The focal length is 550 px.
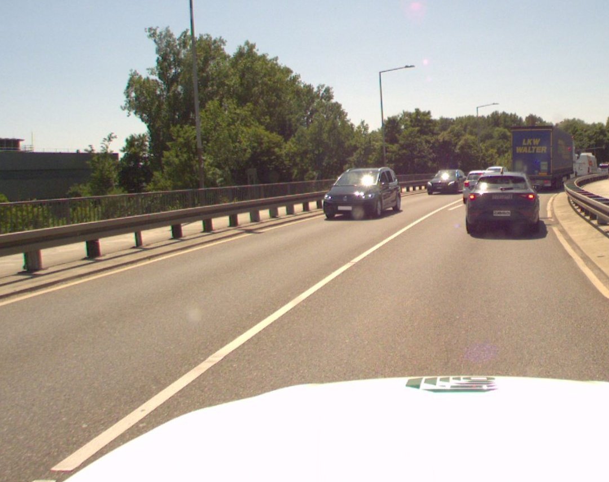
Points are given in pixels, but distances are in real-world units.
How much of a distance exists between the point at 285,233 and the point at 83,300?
717 centimetres

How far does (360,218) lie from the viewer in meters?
17.8

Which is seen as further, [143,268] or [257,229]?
[257,229]

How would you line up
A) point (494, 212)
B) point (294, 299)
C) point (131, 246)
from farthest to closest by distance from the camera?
point (131, 246), point (494, 212), point (294, 299)

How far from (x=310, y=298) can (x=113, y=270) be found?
15.0 ft

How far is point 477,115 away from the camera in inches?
2322

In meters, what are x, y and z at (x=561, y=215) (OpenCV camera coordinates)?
(7.51, -0.63, 14.94)

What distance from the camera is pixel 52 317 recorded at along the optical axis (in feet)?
23.5

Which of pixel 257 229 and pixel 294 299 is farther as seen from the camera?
pixel 257 229

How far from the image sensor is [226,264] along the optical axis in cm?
1023

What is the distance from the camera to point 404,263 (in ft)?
29.8

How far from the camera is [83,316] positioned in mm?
7056

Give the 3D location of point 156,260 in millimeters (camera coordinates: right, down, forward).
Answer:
(-2594, 307, 11311)

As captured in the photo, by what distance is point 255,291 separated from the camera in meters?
7.77

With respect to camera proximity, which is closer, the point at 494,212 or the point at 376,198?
the point at 494,212

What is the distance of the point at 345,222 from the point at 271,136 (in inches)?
2288

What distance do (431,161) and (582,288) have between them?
5512 cm

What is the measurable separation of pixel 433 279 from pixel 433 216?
1034cm

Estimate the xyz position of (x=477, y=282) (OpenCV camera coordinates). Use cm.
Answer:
(232, 58, 718)

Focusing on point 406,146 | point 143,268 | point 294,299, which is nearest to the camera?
point 294,299

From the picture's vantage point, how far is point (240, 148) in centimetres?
6447

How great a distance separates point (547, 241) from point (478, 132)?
171 feet

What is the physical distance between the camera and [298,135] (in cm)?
7199
